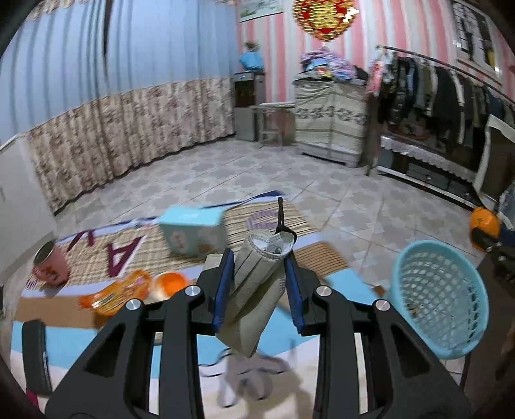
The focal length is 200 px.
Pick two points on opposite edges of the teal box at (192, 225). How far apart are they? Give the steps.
Physical size ~ 8.3 cm
Endpoints: (192, 207), (192, 256)
Size in pixels = 256 - 207 = 49 px
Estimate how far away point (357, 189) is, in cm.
150.6
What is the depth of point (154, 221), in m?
0.406
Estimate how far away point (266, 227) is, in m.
0.383
